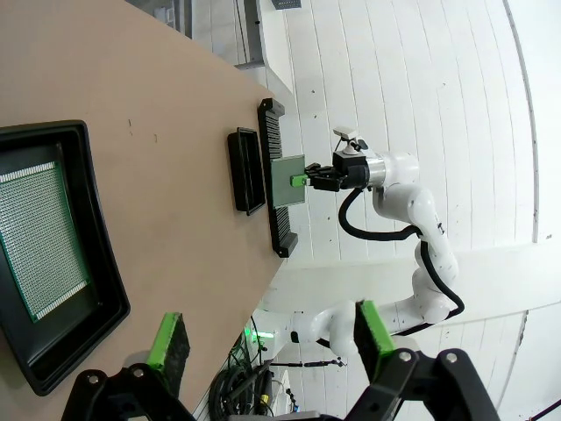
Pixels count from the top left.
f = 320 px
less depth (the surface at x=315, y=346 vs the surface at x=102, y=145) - the surface at x=102, y=145
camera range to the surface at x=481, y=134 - 1.79 m
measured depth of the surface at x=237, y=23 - 2.00 m
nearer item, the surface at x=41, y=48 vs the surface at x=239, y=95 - the surface at x=41, y=48
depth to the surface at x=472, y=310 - 1.92 m
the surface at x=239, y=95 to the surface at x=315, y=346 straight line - 2.06 m
